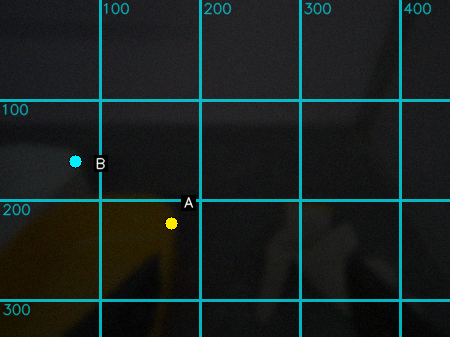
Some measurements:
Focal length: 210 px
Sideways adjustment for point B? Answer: 10.0 in left
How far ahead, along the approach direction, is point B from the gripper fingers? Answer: 8.2 in
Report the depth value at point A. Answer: 9.1 in
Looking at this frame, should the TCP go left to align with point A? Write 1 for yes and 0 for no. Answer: 1
